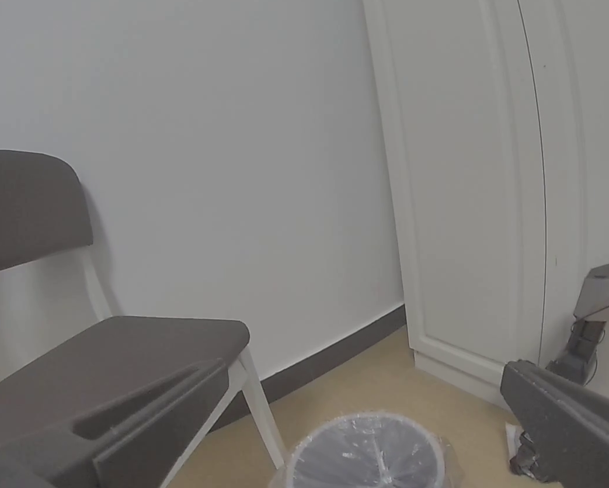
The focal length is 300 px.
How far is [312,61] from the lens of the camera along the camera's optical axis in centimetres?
80.3

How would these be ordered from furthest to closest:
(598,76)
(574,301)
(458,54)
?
(458,54) → (574,301) → (598,76)

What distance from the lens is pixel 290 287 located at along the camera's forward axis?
2.897ft

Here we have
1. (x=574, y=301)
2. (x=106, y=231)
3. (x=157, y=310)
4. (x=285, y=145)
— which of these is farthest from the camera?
(x=285, y=145)

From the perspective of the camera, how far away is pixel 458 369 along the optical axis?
2.419ft

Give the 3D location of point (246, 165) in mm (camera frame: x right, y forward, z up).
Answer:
(-153, 771, 199)

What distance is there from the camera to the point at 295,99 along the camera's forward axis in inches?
31.52

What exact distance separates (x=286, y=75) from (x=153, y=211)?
0.497 metres

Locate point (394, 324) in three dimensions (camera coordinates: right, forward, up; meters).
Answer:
(0.334, 1.106, -0.312)

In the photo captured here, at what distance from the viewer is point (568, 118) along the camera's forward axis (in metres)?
0.338

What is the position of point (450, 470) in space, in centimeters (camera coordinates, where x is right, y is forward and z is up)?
(19.1, 34.4, -32.9)

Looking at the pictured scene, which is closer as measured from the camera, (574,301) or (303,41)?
(574,301)

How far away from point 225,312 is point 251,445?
1.193 ft

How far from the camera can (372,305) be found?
1.052 meters

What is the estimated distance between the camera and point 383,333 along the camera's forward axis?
42.71 inches

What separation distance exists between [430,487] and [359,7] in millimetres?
1243

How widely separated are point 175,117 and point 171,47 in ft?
0.580

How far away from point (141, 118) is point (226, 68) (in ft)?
0.811

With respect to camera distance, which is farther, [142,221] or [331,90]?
[331,90]

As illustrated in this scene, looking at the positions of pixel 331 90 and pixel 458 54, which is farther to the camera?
pixel 331 90

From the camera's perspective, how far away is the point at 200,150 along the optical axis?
71.0 cm

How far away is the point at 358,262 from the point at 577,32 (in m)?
0.848

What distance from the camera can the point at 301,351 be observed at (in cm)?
93.0
